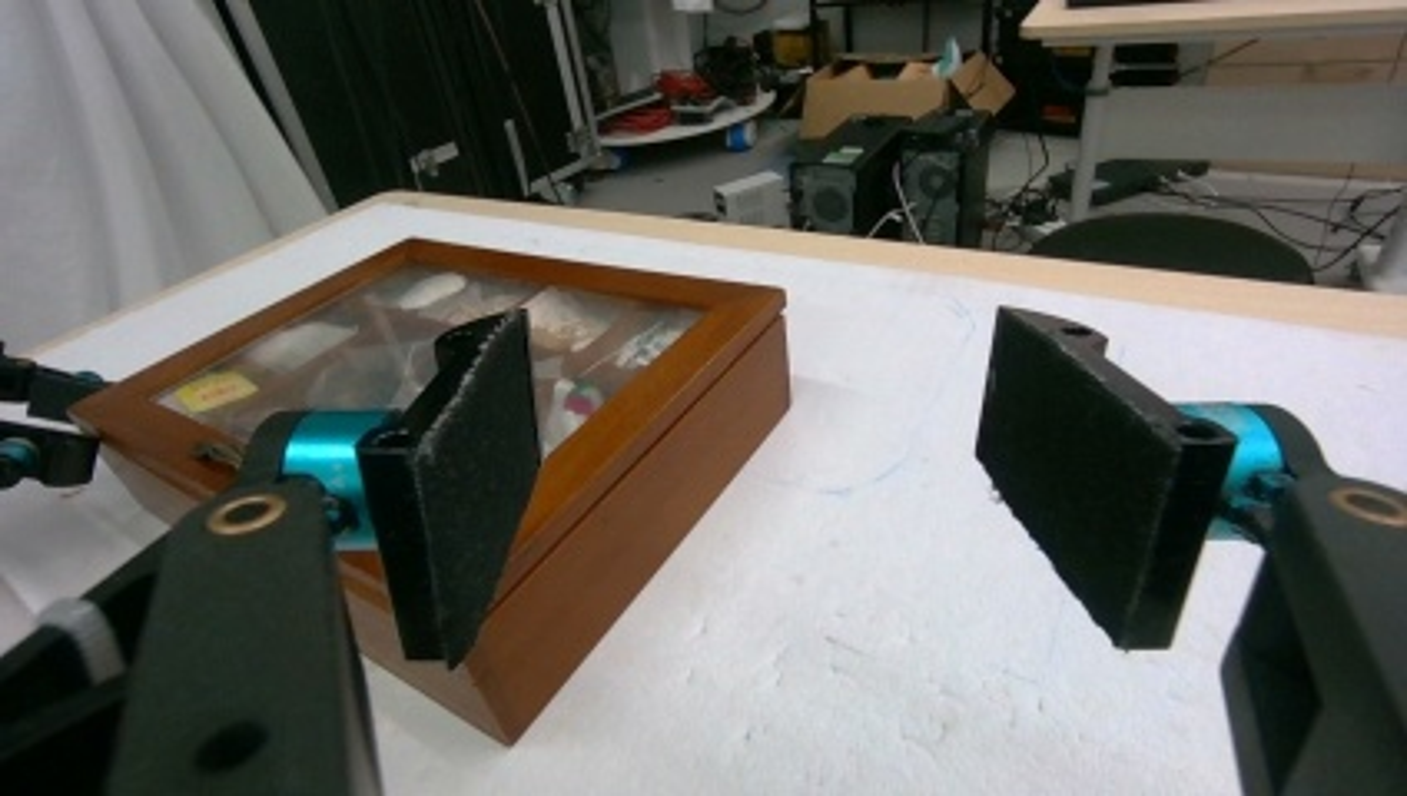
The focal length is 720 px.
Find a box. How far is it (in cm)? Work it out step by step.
Location: (867, 84)
Endpoints: (805, 101), (996, 72)
Size in pixels = √((996 − 805)² + (101 − 72)²) = 193 px
Real size ≈ 65.4 cm
Depth = focal length × real size / size in pixels = 720 × 65.4 / 193 = 244.0 cm
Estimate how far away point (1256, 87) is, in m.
1.426
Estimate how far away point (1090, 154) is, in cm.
157.0
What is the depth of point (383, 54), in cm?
179.7
